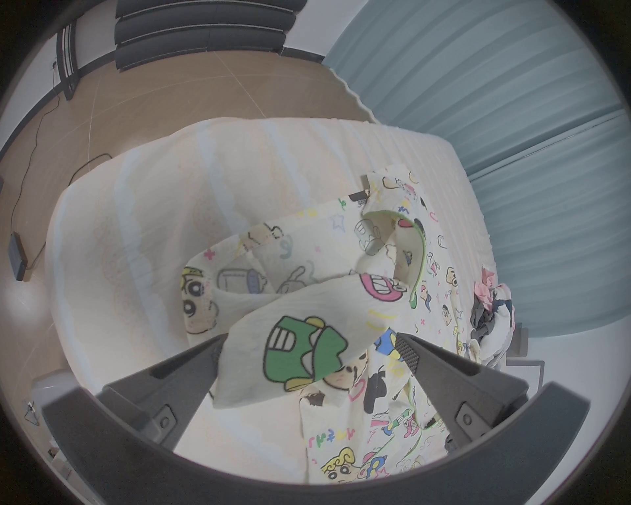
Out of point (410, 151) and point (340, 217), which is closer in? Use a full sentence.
Comparing point (410, 151) with point (340, 217), the nearer to the camera is point (340, 217).
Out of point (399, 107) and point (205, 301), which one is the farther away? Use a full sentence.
Of the pair point (399, 107) and point (205, 301), the one farther out is point (399, 107).
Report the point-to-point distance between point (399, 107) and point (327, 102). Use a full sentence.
As the crow flies, point (399, 107) to point (327, 102) is 60 cm.
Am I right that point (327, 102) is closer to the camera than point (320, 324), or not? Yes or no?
no
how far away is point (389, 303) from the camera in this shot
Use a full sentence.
In camera coordinates, point (389, 303) has a depth of 12 cm.
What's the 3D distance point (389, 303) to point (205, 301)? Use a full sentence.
The estimated distance from point (205, 301) to point (389, 303) is 12 cm.
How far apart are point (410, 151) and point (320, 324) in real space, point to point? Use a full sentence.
A string stretched from point (410, 151) to point (320, 324) would measure 45 cm.
